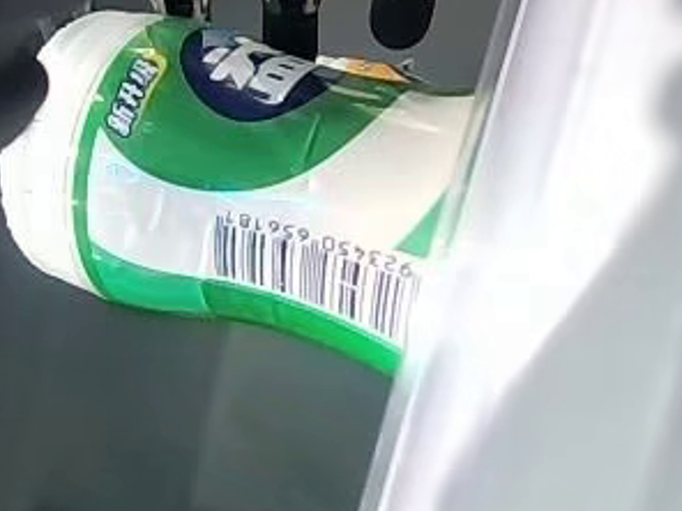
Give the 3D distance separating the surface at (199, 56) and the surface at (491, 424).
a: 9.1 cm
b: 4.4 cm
a: 9.1 cm
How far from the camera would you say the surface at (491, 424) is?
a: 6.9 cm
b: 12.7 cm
a: 6.9 cm
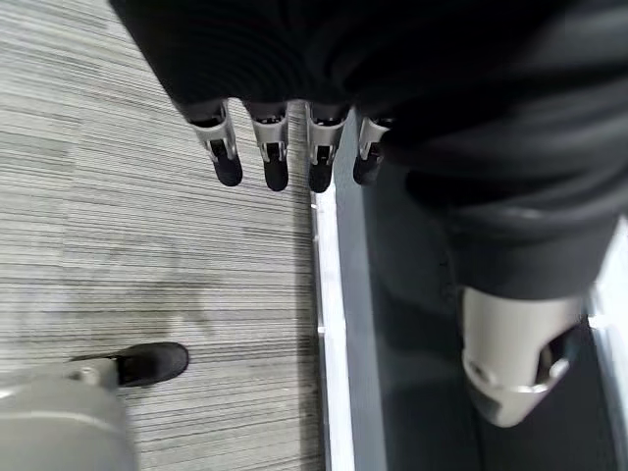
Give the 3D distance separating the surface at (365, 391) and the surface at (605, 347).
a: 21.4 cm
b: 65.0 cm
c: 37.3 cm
c: 37.3 cm
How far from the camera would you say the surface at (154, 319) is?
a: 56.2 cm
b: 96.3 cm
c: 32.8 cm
a: 56.2 cm
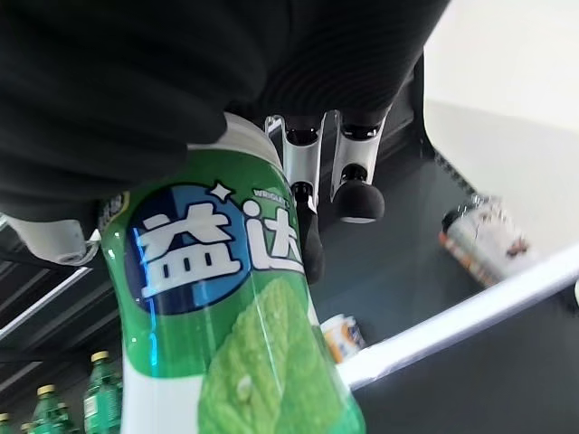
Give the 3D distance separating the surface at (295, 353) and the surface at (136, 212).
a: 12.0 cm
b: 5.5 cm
b: 5.5 cm
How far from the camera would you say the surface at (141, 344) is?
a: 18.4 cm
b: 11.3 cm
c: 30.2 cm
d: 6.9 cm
d: 6.9 cm
